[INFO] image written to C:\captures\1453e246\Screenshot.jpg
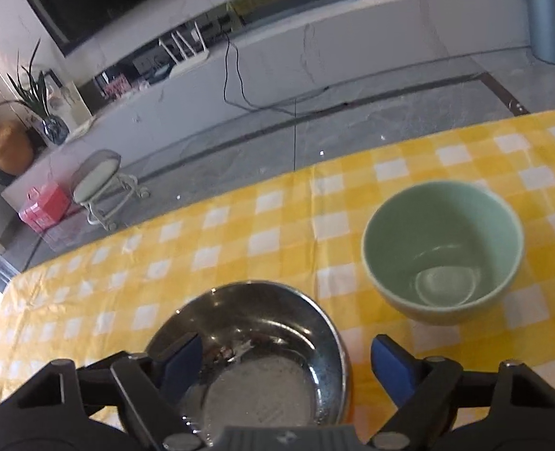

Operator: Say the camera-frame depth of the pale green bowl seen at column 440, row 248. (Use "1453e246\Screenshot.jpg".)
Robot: 8.8 in.
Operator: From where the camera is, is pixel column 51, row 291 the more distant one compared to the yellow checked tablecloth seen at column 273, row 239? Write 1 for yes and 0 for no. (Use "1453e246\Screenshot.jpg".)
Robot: 1
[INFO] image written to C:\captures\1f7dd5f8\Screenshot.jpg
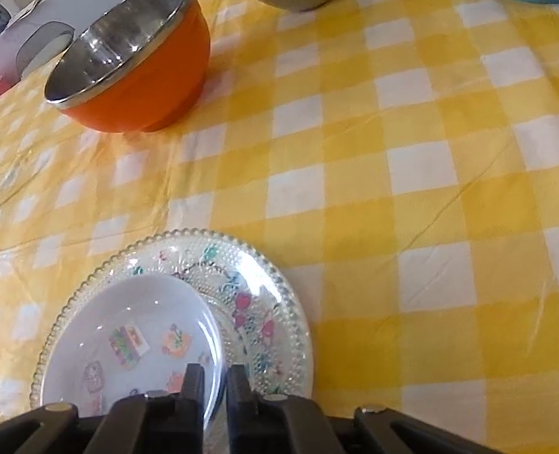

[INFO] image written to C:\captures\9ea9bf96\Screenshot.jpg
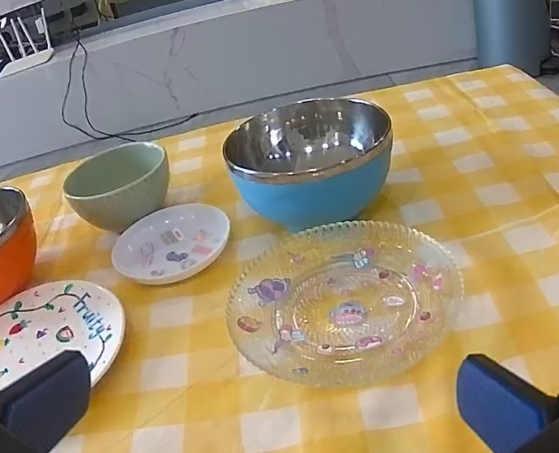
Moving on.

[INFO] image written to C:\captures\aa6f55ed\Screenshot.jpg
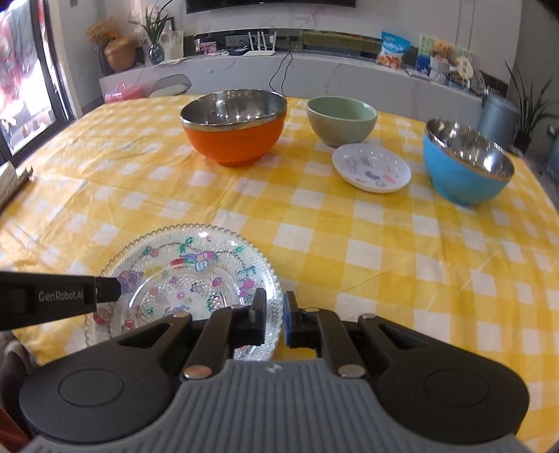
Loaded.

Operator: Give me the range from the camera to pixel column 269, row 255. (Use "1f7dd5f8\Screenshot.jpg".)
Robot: 8.3 in.
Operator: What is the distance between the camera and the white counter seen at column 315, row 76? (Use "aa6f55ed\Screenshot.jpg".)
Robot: 55.2 in.
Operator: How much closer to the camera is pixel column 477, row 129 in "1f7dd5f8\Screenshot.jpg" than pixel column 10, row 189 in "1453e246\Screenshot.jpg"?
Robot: 66.3 in.
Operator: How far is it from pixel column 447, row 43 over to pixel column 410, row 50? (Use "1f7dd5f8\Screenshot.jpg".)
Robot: 0.9 in.
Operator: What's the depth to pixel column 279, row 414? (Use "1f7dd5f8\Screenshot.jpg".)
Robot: 3.5 in.
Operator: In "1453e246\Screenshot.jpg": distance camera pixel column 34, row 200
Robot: 67.6 in.
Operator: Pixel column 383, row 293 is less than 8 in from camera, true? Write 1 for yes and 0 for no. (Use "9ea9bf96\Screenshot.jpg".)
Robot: 0
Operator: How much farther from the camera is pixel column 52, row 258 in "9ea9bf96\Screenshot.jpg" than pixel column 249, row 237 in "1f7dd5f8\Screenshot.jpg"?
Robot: 10.3 in.
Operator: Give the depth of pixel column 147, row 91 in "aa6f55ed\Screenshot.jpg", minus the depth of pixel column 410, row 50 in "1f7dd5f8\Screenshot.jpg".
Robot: 59.4 in.
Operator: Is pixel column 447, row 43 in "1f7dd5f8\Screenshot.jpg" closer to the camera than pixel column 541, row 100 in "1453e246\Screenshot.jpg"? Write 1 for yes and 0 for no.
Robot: 1
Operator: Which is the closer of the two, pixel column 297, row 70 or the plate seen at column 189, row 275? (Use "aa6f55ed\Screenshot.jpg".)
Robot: The plate seen at column 189, row 275.
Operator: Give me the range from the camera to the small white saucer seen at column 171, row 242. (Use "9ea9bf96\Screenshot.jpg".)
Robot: 18.2 in.
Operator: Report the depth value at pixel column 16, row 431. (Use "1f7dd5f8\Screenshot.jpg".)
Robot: 2.7 in.
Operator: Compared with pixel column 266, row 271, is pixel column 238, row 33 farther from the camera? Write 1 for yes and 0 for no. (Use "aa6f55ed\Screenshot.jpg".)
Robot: 1
